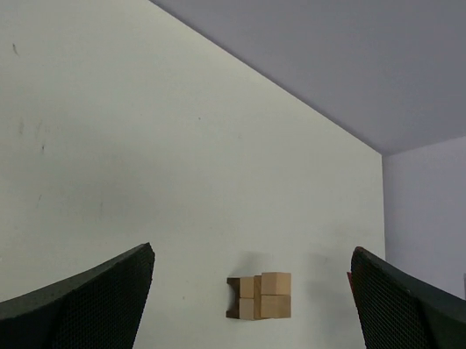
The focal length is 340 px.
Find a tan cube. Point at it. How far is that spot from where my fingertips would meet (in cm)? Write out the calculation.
Where the fingertips would meet: at (250, 251), depth ≈ 14.9 cm
Tan cube: at (276, 283), depth ≈ 45.7 cm
Ahead = object depth − fingertip depth = 45.7 − 14.9 = 30.8 cm
Right of the fingertips ≈ 2.2 cm
Down from the fingertips ≈ 7.9 cm
Total distance = √(ahead² + right² + down²) = √(30.8² + 2.2² + 7.9²) = 31.9 cm
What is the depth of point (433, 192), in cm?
89.0
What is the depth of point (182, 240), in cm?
48.1
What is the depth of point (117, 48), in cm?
44.9
